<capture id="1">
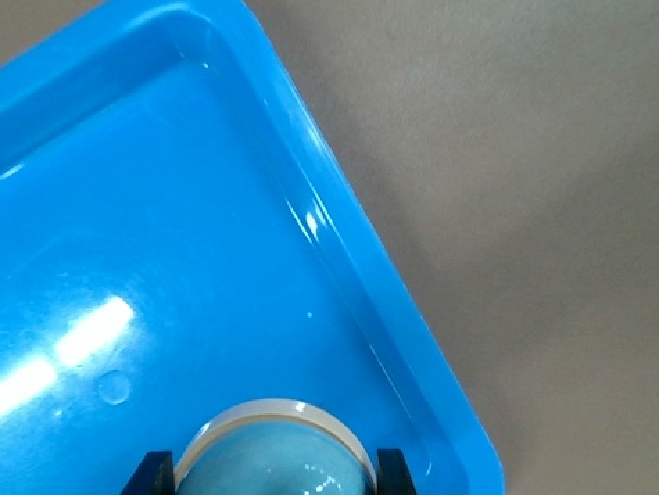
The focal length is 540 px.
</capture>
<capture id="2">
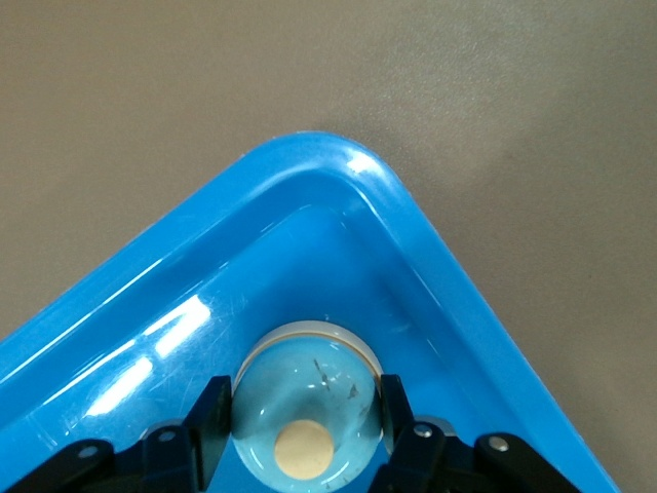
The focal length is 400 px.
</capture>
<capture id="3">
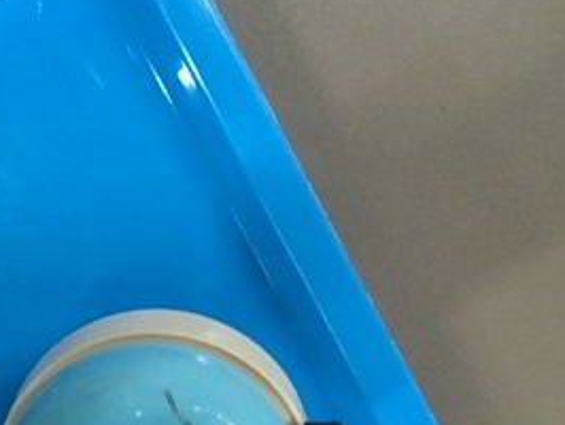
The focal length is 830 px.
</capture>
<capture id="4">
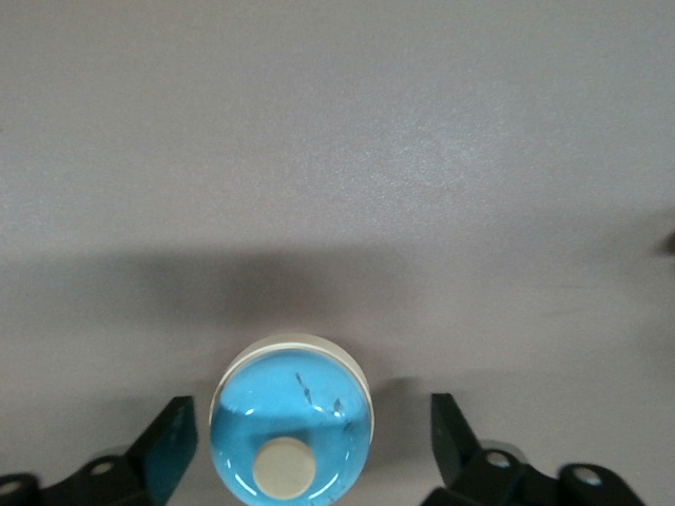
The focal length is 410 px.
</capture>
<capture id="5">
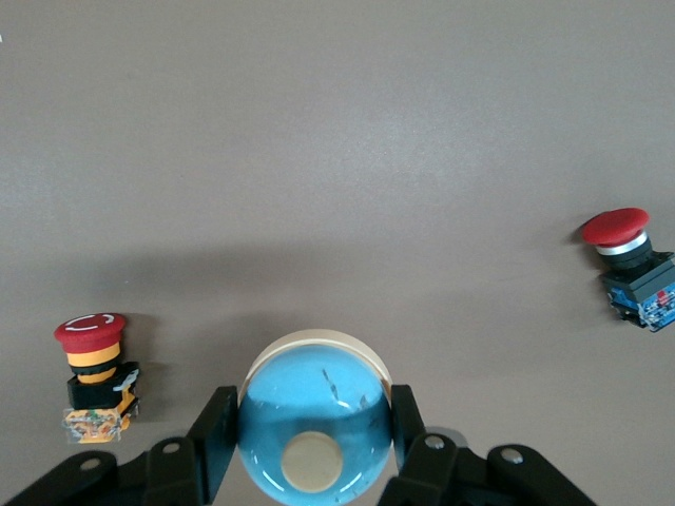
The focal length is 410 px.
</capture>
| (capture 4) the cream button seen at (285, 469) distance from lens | 4.8 inches |
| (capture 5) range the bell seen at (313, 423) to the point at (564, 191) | 9.4 inches |
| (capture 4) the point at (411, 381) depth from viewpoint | 6.4 inches |
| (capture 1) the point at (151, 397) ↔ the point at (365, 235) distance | 4.9 inches |
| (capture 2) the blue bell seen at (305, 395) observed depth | 5.0 inches |
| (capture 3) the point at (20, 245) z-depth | 9.9 inches |
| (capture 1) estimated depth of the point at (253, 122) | 9.0 inches |
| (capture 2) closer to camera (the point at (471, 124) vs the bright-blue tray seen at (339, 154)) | the bright-blue tray seen at (339, 154) |
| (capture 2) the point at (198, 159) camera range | 6.5 inches |
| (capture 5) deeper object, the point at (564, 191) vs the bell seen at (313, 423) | the point at (564, 191) |
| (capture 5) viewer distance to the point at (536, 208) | 10.8 inches |
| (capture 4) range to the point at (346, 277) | 6.2 inches |
